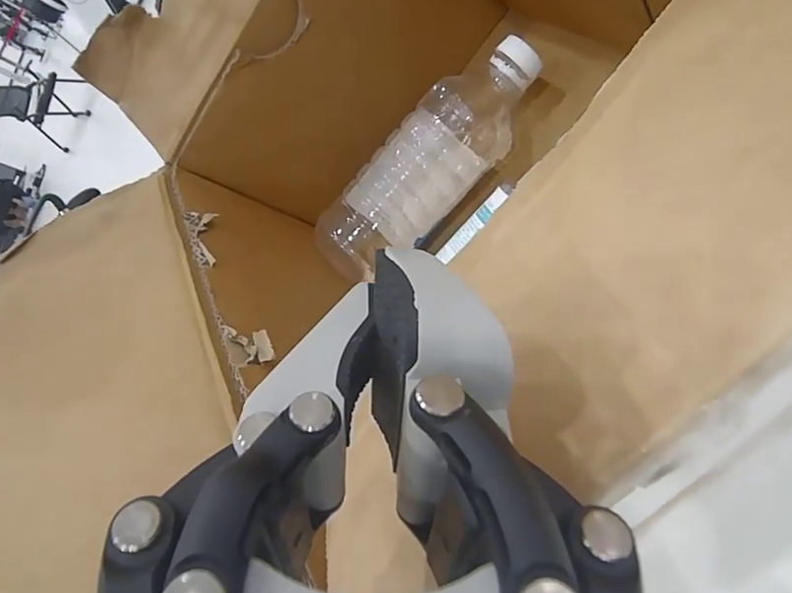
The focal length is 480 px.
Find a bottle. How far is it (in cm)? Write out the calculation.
Location: (456, 132)
Edges: (331, 260), (536, 54)
Apparent span = √((536 - 331)² + (260 - 54)²) = 291 px
Actual span ≈ 18.8 cm
Distance from the camera = focal length · actual span / apparent span = 480 · 18.8 / 291 = 31.0 cm
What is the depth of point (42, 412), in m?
0.209
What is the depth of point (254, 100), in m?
0.306
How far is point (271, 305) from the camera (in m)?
0.265
